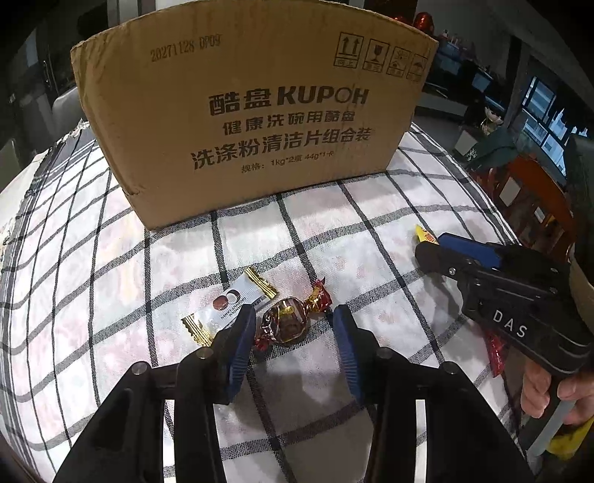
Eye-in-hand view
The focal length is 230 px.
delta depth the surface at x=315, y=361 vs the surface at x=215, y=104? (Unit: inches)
1.0 inches.
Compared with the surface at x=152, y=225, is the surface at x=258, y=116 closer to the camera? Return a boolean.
True
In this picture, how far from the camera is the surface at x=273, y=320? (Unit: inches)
4.7 inches.
